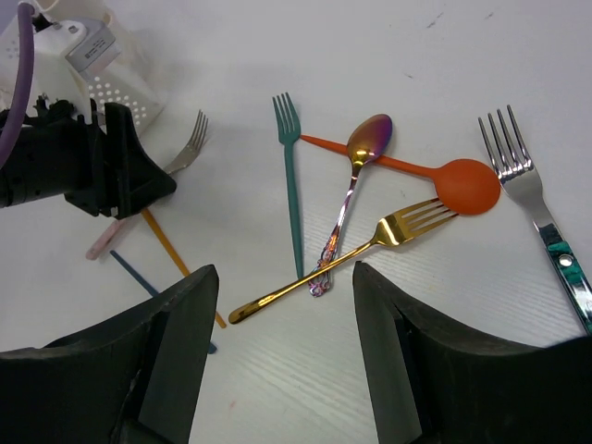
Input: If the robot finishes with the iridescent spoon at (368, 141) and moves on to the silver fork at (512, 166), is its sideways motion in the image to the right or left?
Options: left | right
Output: right
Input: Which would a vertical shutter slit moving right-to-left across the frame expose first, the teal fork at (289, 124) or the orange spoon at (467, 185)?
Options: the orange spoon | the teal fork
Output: the orange spoon
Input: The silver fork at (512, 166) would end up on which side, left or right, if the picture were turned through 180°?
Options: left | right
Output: left
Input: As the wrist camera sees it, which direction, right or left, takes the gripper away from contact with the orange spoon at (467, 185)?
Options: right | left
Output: left
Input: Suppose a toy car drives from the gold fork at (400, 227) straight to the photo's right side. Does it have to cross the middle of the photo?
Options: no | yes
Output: no
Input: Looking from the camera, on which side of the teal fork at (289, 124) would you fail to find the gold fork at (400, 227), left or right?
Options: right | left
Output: left
